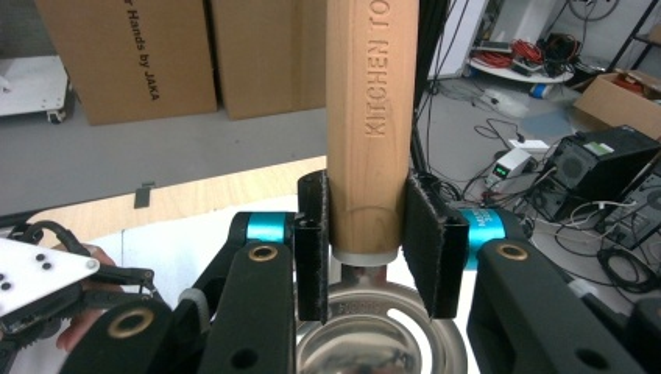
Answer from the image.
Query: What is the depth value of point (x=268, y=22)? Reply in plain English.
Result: About 1.62 m.
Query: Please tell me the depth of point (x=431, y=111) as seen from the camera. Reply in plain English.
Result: Its depth is about 2.15 m.
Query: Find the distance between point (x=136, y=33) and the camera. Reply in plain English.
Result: 1.50 m.
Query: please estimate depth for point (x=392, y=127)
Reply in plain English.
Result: The camera is 0.09 m from point (x=392, y=127).
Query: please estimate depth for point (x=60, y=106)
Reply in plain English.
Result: I'd estimate 1.64 m.
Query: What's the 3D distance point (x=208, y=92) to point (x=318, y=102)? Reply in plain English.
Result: Close to 0.63 m.
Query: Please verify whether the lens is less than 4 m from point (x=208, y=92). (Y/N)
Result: Y
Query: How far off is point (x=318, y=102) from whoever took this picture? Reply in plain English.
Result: Somewhere near 2.05 m.
